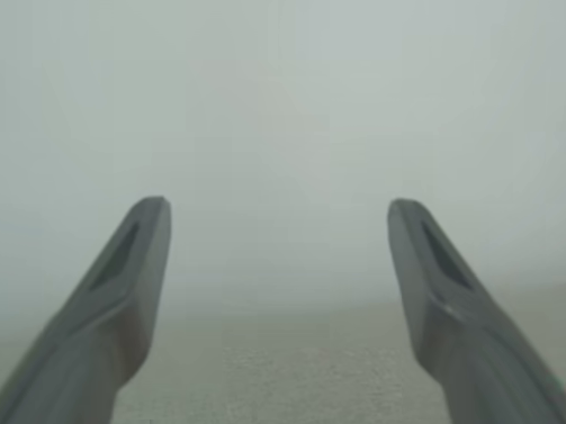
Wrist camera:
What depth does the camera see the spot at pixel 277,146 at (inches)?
Looks like 21.6 inches.

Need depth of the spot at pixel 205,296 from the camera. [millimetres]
Close to 589 millimetres.

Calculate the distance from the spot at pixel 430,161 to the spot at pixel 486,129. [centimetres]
~7.7 centimetres

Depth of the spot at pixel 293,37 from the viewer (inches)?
Roughly 20.0 inches from the viewpoint.

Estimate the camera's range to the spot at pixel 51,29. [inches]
About 17.1 inches.

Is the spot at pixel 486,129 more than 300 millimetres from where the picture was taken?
yes

